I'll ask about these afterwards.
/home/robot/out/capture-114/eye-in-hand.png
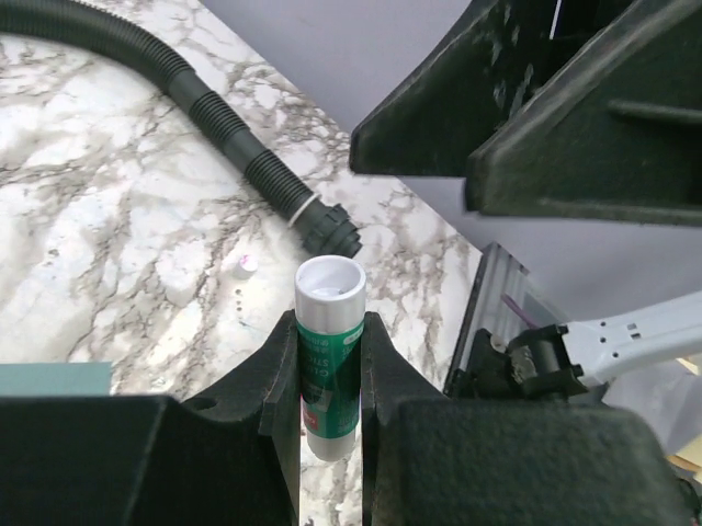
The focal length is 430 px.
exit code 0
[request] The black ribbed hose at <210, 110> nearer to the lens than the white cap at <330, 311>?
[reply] no
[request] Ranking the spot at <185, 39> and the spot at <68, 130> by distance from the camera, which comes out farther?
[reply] spot at <185, 39>
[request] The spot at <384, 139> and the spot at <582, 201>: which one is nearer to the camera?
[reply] spot at <582, 201>
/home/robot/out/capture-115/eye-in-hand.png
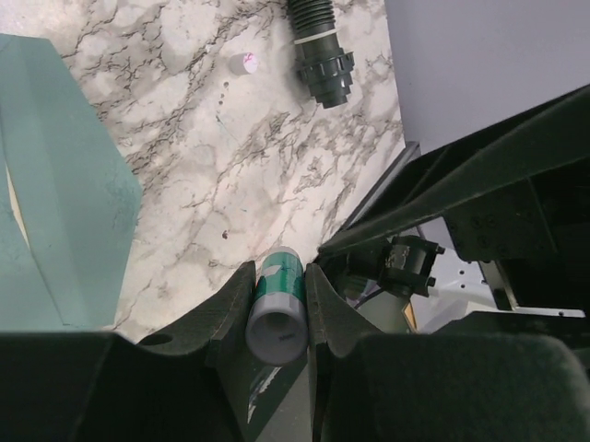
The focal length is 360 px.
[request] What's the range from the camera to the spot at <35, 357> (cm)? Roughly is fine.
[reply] 3
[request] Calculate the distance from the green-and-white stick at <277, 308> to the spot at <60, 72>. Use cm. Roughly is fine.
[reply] 26
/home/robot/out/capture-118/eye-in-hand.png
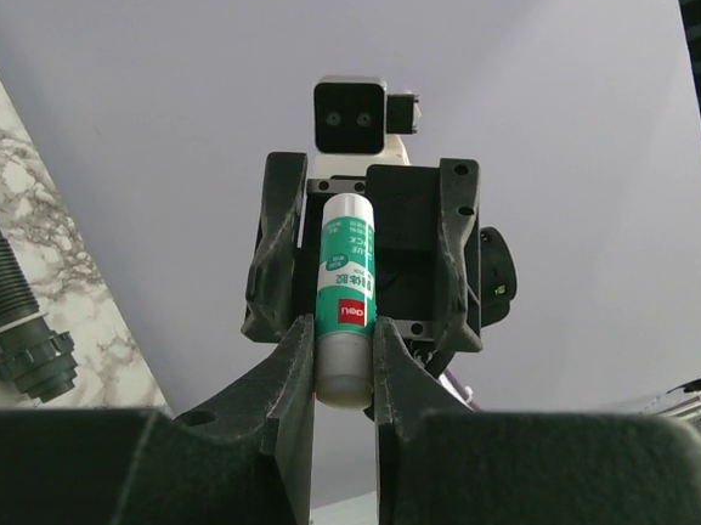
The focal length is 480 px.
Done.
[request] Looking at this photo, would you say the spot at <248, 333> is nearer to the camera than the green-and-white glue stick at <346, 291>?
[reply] no
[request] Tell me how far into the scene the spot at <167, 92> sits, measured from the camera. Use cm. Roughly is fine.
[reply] 70
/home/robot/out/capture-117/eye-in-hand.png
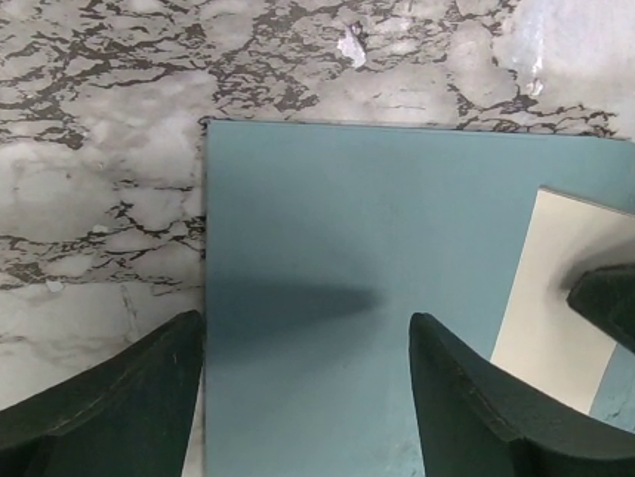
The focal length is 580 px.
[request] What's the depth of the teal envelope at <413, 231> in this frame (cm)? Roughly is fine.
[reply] 16
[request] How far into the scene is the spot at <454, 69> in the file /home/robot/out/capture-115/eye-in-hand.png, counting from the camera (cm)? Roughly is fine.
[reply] 62
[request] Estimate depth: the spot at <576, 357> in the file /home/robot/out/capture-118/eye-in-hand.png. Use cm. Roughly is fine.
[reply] 81
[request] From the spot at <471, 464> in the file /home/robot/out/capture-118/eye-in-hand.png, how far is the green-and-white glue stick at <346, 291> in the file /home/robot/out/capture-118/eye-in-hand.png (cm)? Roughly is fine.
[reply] 12
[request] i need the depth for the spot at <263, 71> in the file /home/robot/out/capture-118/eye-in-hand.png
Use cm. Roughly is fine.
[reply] 70
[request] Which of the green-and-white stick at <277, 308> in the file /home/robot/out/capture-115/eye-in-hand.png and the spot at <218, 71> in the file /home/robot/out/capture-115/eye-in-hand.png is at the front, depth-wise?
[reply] green-and-white stick at <277, 308> in the file /home/robot/out/capture-115/eye-in-hand.png
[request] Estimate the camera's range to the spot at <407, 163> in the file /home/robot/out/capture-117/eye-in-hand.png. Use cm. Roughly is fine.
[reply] 16
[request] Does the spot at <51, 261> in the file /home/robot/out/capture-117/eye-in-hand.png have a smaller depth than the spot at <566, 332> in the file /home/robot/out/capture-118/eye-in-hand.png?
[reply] yes
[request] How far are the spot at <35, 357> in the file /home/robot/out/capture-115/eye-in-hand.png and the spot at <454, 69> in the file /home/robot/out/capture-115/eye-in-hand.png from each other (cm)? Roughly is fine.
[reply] 71
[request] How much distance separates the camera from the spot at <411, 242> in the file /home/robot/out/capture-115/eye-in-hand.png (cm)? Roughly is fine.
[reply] 52
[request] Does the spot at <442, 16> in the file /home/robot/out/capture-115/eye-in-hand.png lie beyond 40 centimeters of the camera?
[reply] yes
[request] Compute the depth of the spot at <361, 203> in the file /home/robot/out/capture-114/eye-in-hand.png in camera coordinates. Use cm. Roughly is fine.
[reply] 64
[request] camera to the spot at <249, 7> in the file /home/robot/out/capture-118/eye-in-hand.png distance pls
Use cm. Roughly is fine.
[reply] 68
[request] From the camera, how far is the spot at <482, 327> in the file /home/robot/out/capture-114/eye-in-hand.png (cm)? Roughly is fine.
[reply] 65
